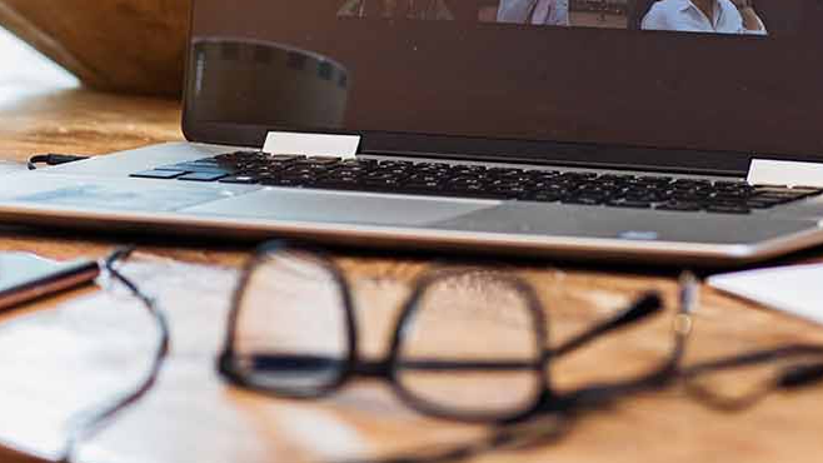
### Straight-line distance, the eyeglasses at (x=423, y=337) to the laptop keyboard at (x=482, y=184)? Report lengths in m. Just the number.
0.203

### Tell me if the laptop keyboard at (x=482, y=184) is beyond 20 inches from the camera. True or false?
true

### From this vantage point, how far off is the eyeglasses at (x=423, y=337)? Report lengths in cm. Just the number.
108.9

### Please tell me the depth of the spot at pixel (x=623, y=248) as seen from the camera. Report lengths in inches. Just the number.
46.2

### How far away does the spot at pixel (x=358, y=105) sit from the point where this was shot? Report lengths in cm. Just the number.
137.0

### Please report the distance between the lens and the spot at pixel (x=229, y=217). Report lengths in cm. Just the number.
122.3

